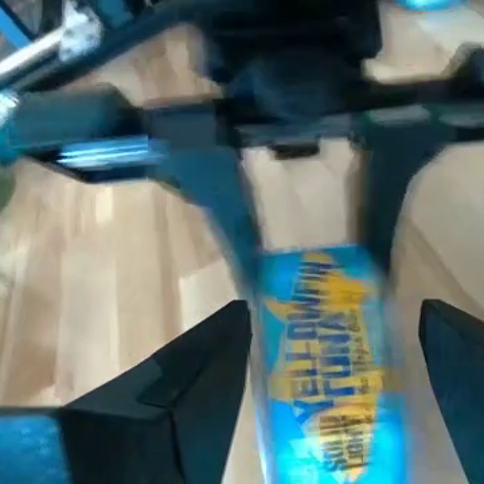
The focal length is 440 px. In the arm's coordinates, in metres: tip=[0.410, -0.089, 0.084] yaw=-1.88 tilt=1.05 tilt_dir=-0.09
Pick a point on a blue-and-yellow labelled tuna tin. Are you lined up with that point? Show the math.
Blue-and-yellow labelled tuna tin: pixel (332, 402)
Where the gripper would land if it went straight down: (407, 424)
Offset right in the picture ≈ -0.012 m
Offset up in the picture ≈ -0.010 m, after correcting for the viewing angle (in raw pixels, the point is above the landing spot)
Picture right, in the arm's axes = (cos(yaw), sin(yaw)) = (cos(-1.88), sin(-1.88)) = (-0.304, -0.953)
Picture up, in the arm's axes = (-sin(yaw), cos(yaw)) = (0.953, -0.304)
Move = offset right · picture right + offset up · picture up = -0.012 · (-0.304, -0.953) + (-0.010) · (0.953, -0.304) = (-0.006, 0.014) m
Goal = tip + move = (0.410, -0.089) + (-0.006, 0.014) = (0.404, -0.075) m
Length of the move = √((-0.006)² + 0.014²) = 0.015 m
Lined up (within 0.02 m)? 0.015 < 0.02, so yes
